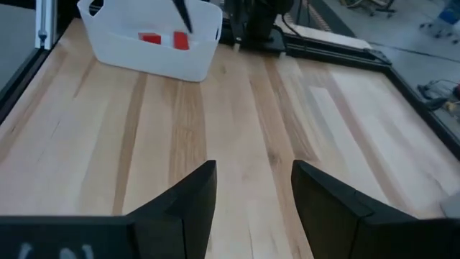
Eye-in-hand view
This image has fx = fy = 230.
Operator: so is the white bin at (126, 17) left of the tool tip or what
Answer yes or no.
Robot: yes
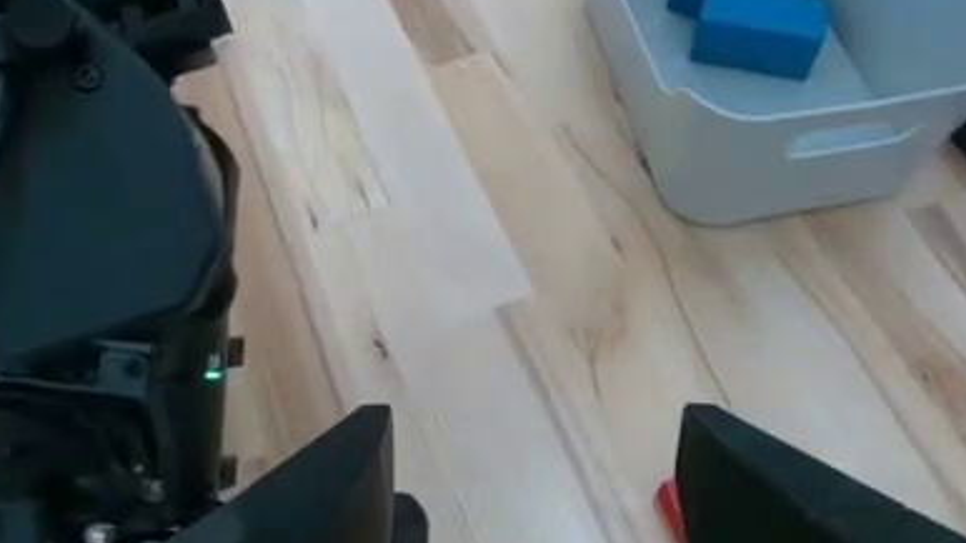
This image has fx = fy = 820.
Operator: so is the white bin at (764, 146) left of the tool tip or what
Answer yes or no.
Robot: no
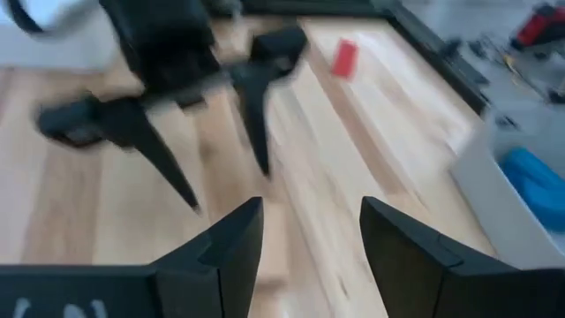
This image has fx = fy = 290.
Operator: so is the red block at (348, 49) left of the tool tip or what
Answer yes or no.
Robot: no
